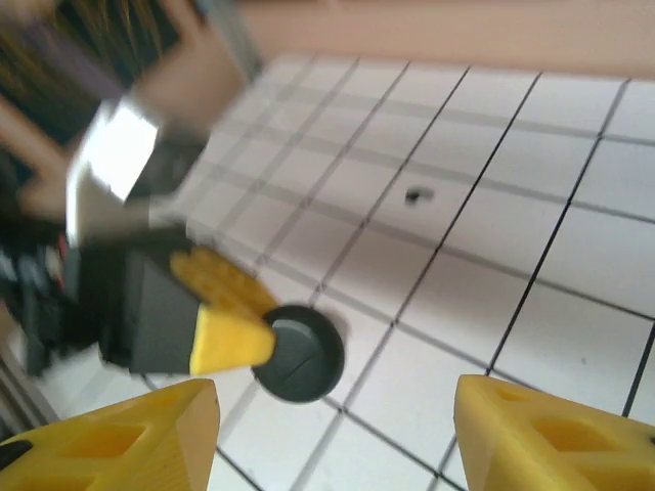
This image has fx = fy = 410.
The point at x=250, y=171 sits 64.1 centimetres from the camera.
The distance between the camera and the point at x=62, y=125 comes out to 63.9 centimetres.
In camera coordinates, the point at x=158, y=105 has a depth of 74.6 centimetres.
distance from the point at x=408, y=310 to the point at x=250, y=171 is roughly 35.7 centimetres
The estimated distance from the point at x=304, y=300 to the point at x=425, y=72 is 41.1 centimetres.
